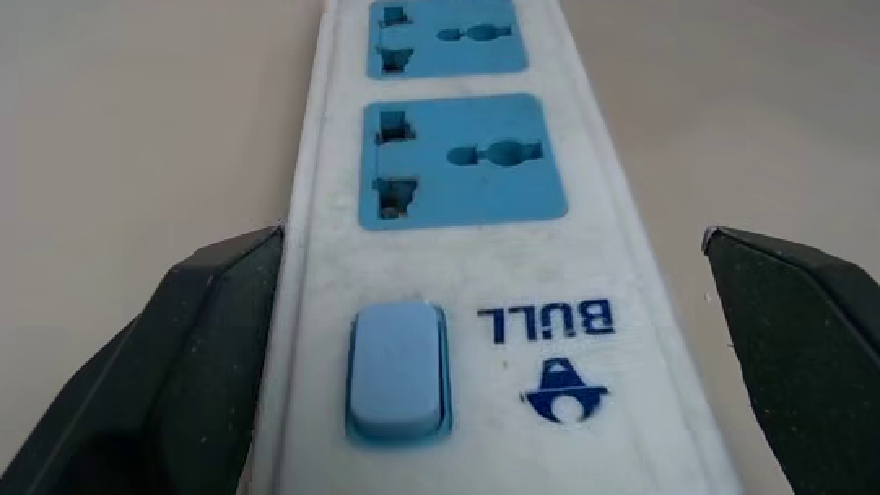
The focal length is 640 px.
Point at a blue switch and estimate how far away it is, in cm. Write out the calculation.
Position in the image: (396, 362)
Edges: (398, 302), (398, 443)
Size in the image = 443 − 302 = 141 px
Physical size ≈ 1.8 cm
Depth = focal length × physical size ÷ size in the image = 640 × 1.8 ÷ 141 = 8.2 cm
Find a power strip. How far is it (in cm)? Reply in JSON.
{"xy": [483, 399], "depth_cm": 7.9}
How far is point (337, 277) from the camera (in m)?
0.092
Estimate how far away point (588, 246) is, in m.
0.094
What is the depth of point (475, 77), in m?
0.126
